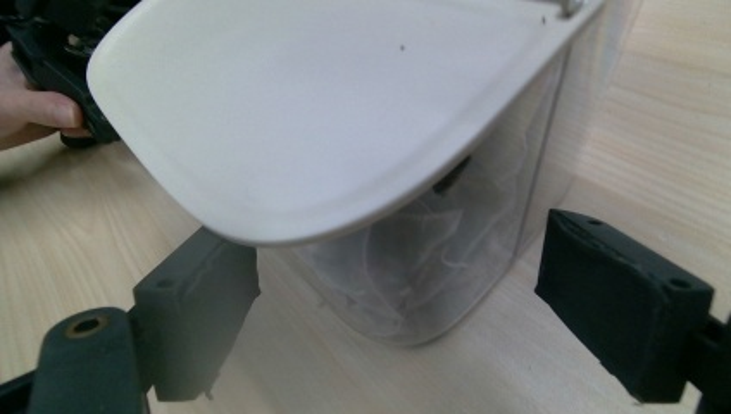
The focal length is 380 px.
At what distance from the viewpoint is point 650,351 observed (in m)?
0.07

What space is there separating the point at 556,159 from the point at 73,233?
0.30m

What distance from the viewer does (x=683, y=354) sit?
6.8 cm

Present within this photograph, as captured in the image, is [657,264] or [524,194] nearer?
[657,264]

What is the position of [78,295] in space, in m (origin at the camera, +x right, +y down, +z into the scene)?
(-0.173, 0.054, 0.225)

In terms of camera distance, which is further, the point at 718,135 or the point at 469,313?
the point at 718,135

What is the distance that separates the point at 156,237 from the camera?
0.786 ft

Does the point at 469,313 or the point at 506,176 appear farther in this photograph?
the point at 469,313

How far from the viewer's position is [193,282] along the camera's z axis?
6.8 centimetres

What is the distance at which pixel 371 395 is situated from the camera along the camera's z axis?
157mm

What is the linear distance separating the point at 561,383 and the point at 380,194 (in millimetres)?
122

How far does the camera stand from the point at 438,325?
5.97 inches

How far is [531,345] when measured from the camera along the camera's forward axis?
15.5cm

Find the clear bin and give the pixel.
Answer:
(449, 250)

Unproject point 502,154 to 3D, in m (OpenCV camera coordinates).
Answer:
(0.038, -0.014, 0.102)

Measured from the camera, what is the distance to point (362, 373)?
0.534ft

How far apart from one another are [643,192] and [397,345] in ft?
0.47

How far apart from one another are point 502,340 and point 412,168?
0.11 meters
